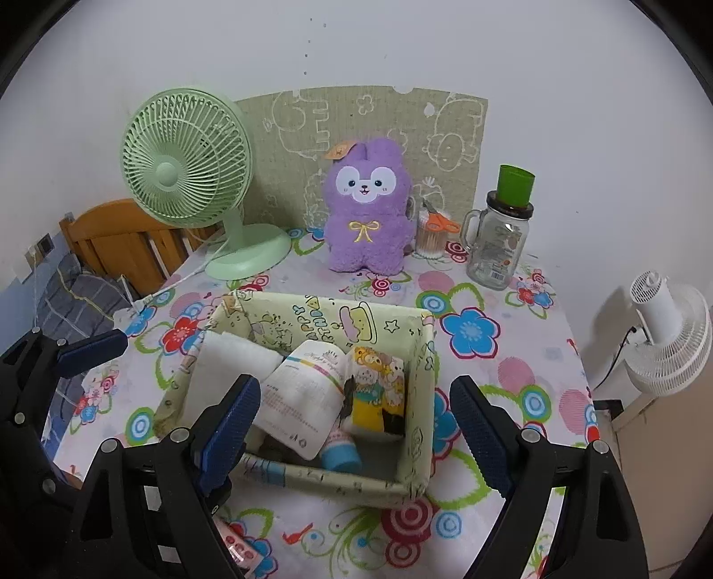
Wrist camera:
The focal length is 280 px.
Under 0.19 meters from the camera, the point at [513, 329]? No
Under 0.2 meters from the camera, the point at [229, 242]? No
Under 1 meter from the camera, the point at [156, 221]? Yes
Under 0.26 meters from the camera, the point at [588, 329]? No
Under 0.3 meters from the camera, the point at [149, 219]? No
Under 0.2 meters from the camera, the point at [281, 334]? No
